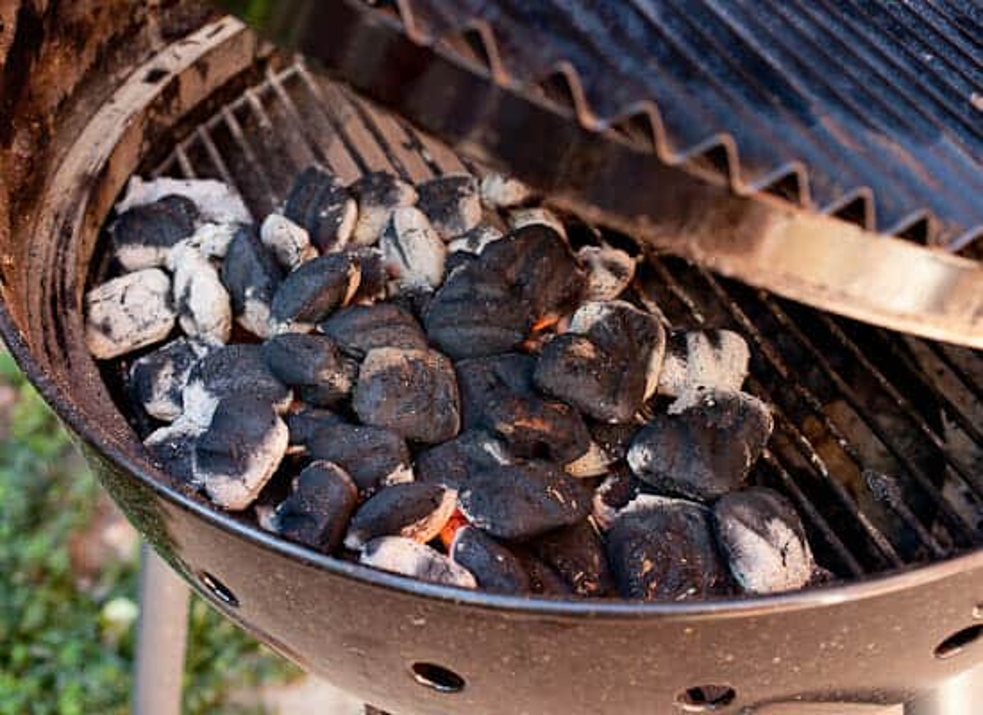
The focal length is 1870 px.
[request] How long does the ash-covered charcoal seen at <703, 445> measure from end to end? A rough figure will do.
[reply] Approximately 6 centimetres.
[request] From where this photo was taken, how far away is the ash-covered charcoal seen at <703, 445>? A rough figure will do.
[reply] 73 centimetres or so.
